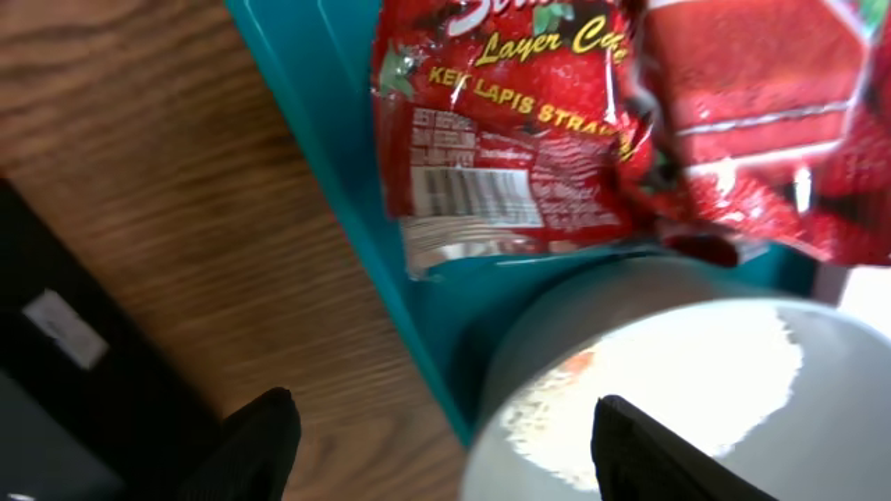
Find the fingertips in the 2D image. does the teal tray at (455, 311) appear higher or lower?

In the 2D image, the teal tray at (455, 311) appears higher than the fingertips.

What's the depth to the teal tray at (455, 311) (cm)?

From the viewpoint of this photo, the teal tray is 14.7 cm away.

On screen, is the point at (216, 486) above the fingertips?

No.

